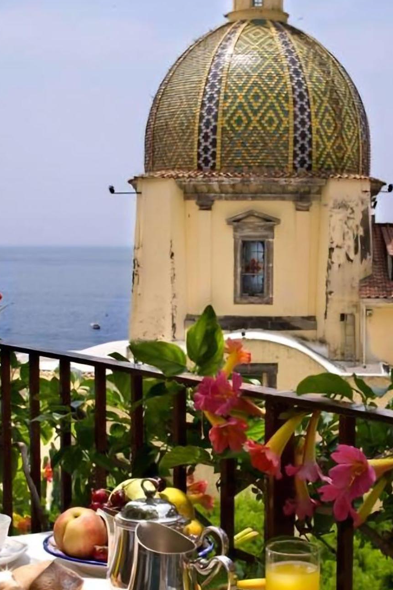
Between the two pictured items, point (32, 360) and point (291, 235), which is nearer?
point (32, 360)

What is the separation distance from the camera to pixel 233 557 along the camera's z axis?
2.28 meters

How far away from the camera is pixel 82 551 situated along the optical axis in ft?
6.67

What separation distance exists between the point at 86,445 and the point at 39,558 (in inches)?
28.8

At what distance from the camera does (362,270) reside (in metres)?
23.5

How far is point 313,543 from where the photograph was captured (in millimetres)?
1721

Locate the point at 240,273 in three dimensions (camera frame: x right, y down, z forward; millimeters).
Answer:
(986, -486, 24018)

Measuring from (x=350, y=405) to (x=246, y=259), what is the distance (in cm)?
2206

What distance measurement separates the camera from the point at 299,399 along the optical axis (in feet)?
6.65

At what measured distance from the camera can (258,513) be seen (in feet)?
42.5

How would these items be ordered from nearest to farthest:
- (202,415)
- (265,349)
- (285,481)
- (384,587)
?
(285,481) → (202,415) → (384,587) → (265,349)

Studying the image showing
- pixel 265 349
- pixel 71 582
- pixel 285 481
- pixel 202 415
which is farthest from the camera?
pixel 265 349

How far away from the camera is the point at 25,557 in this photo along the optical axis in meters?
2.08

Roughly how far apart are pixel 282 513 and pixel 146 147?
75.8 ft

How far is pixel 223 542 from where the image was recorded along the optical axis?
5.41ft

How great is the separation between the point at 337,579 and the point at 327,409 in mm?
348

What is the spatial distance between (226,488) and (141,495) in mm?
332

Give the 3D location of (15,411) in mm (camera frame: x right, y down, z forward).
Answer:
(-575, 371, 3422)

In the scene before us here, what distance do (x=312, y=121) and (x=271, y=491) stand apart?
21.7 m

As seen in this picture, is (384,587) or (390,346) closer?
(384,587)

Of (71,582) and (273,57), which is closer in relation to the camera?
(71,582)

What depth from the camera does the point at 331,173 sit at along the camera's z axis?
23.4 meters

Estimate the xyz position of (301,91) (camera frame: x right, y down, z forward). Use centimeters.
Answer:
(224, -435, 2299)
